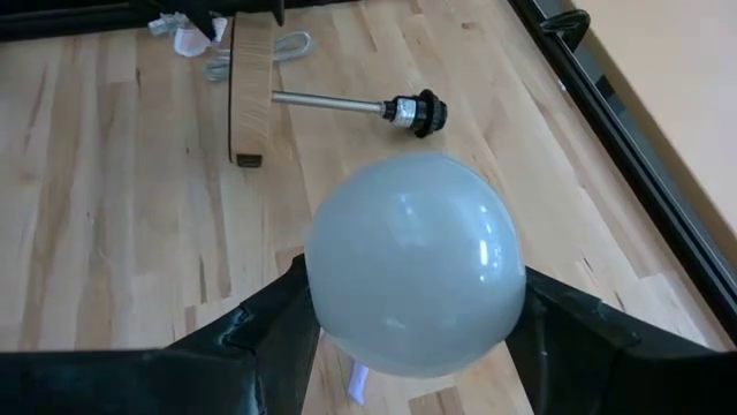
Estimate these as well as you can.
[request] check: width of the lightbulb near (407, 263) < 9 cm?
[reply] yes
